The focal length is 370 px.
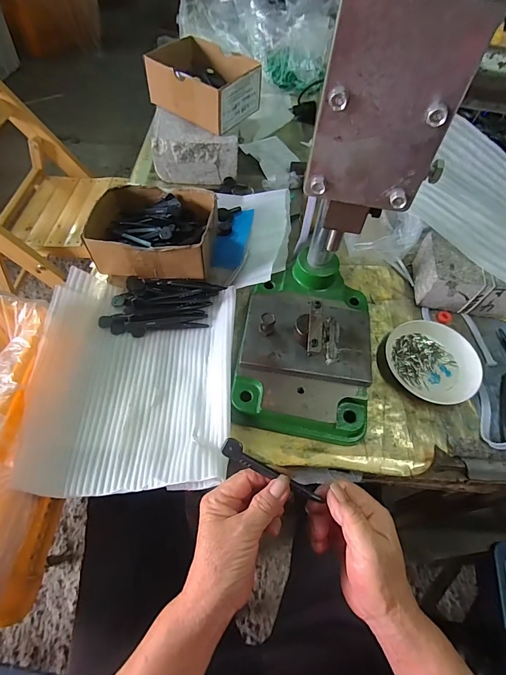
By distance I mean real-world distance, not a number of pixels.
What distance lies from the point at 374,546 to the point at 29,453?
33.8 cm

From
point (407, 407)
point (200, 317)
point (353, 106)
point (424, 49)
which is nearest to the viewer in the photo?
point (424, 49)

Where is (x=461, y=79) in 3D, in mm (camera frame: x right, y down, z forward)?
(110, -137, 197)

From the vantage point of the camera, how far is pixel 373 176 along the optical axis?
251mm

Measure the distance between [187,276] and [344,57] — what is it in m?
0.349

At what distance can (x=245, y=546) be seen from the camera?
28.5 cm

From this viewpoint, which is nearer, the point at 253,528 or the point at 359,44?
the point at 359,44

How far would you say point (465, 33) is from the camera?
18.2 centimetres

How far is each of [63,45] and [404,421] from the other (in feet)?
8.880

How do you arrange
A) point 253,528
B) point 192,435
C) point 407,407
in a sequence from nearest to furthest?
point 253,528, point 192,435, point 407,407

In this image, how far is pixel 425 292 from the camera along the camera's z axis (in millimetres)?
517

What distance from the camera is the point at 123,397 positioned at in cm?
43.6

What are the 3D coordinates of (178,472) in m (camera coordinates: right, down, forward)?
(-0.074, 0.133, 0.368)

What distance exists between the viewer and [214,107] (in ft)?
1.892

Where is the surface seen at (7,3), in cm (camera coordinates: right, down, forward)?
(-126.0, -171.2, 191.2)

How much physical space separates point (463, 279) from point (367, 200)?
11.79 inches

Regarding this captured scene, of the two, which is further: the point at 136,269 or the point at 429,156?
the point at 136,269

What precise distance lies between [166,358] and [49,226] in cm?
69.2

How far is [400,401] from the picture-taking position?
1.500 feet

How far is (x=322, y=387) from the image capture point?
0.419m

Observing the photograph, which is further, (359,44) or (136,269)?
(136,269)

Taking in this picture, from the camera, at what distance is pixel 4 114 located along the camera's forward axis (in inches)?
36.23

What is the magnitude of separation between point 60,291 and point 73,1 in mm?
2380
